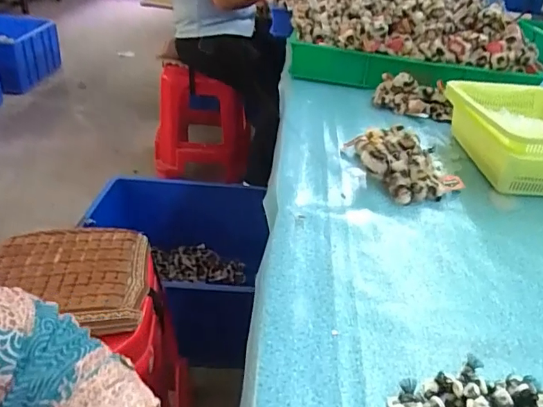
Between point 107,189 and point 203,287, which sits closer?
point 203,287

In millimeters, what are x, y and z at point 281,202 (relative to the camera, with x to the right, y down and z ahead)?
(14, -1, 619)

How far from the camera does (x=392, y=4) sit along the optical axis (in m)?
0.908

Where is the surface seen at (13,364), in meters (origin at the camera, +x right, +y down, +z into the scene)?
(-0.150, 0.094, 0.296)

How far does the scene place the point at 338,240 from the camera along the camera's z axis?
0.541 m

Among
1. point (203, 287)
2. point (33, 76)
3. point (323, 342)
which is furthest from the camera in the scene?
point (33, 76)

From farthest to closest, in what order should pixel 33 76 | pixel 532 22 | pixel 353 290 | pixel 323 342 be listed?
pixel 33 76
pixel 532 22
pixel 353 290
pixel 323 342

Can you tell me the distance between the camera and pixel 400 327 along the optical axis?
43.7cm

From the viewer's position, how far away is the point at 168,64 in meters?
1.790

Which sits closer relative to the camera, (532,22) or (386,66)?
(386,66)

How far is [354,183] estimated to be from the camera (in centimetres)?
65.5

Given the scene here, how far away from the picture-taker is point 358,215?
1.945 feet

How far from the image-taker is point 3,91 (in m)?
2.296

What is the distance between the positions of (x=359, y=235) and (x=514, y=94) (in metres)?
0.444

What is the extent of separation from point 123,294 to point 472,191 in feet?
1.823

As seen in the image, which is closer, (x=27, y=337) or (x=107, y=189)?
(x=27, y=337)

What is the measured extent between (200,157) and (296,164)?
4.648 ft

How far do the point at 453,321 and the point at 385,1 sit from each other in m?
0.702

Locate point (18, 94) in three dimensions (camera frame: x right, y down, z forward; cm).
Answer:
(-116.1, -50.5, 231.4)

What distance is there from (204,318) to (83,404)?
3.156 ft

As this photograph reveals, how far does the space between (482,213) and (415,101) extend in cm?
33.0

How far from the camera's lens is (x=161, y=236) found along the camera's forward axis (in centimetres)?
160.4

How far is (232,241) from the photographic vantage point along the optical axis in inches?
61.83
